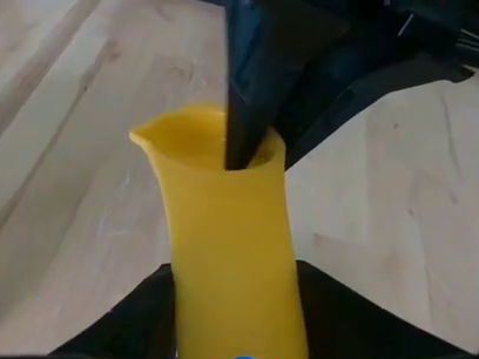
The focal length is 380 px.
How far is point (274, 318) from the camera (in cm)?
8.7
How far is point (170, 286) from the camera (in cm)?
9.0
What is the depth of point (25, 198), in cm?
29.9
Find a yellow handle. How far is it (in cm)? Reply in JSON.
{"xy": [240, 318], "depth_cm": 8.7}
